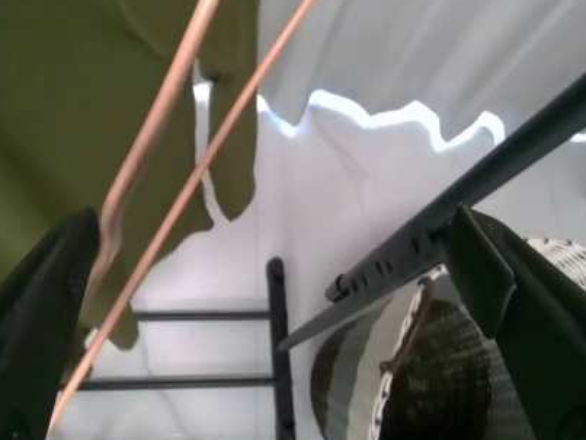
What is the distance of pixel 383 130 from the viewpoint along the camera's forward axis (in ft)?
4.37

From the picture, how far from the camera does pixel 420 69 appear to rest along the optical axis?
45.36 inches

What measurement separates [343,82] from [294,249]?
1.408ft

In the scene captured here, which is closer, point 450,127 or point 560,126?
point 560,126

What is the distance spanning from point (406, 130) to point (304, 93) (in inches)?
13.97

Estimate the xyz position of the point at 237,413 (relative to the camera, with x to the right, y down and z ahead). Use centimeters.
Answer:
(-12.2, 41.5, 99.0)

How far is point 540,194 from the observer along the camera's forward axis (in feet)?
4.56

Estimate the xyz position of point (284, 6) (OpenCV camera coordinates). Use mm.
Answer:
(-22, -422, 939)

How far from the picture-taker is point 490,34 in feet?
3.46

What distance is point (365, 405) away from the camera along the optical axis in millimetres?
647

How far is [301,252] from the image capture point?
1.15 meters

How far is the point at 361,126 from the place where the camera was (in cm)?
131.7

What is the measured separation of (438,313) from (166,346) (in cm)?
59.2

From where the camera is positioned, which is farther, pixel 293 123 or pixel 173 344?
pixel 293 123

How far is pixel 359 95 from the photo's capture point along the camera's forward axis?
123.7 centimetres

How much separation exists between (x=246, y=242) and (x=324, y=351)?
0.32m

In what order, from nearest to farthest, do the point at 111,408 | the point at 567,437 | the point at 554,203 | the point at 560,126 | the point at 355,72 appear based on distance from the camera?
the point at 567,437 < the point at 560,126 < the point at 111,408 < the point at 355,72 < the point at 554,203

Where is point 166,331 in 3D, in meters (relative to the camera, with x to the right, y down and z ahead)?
(-0.286, 0.248, 1.017)

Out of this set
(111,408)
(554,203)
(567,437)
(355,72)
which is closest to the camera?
(567,437)

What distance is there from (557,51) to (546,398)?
1151mm

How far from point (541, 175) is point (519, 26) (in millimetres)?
529

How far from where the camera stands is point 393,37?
1041mm

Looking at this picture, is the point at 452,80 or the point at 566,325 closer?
the point at 566,325
